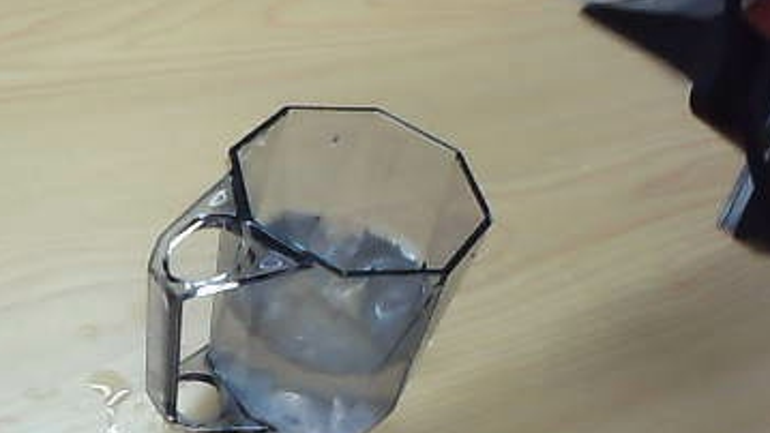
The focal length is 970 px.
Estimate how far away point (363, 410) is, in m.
0.34
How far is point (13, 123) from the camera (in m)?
0.47
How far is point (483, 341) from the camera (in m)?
0.41
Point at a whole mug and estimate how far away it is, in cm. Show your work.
Position in the image: (346, 213)
Opposite edges: (218, 431), (387, 111)
Span in pixels = √((387 - 218)² + (431 - 111)²) = 362 px
Real span ≈ 13.0 cm
Distance from the camera = focal length × real span / span in pixels = 970 × 13.0 / 362 = 34.8 cm
